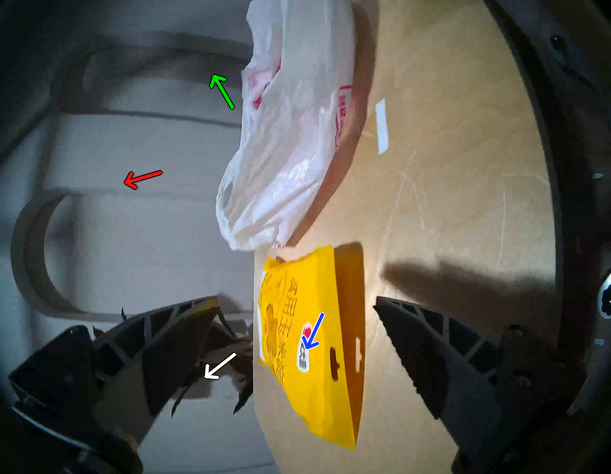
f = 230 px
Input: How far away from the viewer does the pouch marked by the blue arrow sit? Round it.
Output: approximately 22 cm
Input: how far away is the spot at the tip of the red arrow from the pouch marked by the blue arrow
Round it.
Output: approximately 159 cm
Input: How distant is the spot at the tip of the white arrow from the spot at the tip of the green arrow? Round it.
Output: approximately 223 cm
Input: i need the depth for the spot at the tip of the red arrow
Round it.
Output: approximately 130 cm
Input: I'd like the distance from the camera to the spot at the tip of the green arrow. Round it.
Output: approximately 174 cm
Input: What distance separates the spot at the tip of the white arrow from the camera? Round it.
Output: approximately 133 cm
